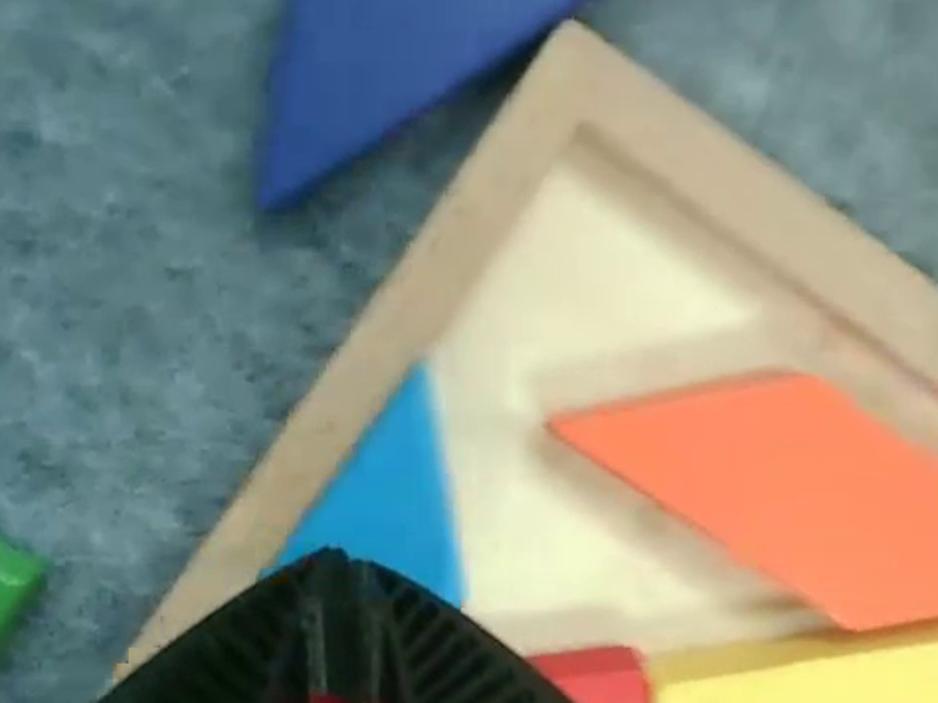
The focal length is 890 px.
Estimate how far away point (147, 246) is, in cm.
12.4
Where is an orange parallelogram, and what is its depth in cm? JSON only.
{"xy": [798, 492], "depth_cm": 11.7}
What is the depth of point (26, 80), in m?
0.121
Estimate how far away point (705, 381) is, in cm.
12.1
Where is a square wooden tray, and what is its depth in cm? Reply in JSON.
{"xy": [402, 321], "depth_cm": 11.6}
